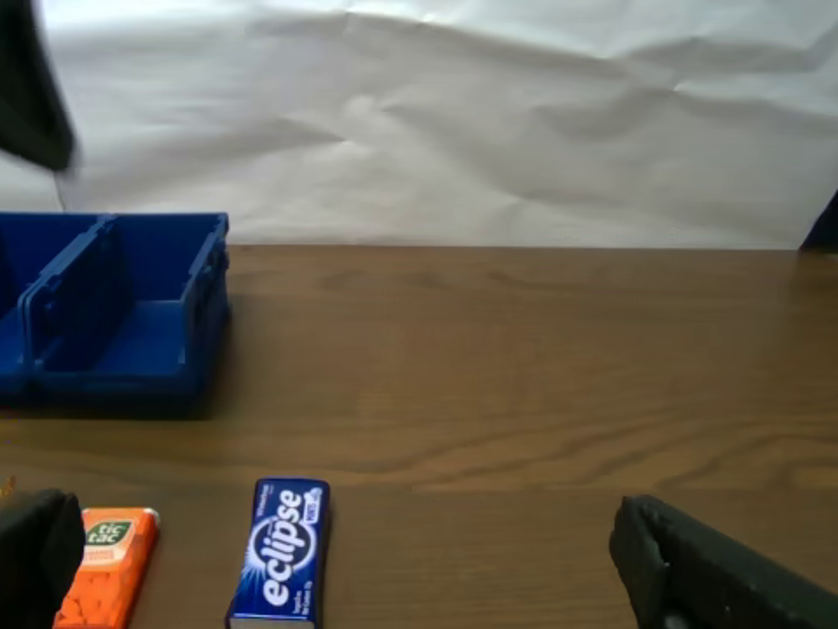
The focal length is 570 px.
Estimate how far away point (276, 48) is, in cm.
50.0
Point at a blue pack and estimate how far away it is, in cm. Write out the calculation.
Location: (283, 558)
Opposite edges: (246, 552), (323, 557)
Span in the image = sqrt((323 - 246)**2 + (557 - 552)**2) = 77 px
True span ~ 3.4 cm
Distance = focal length * true span / span in the image = 570 * 3.4 / 77 = 25.2 cm
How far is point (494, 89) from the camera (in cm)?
52.1
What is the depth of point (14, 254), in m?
0.467
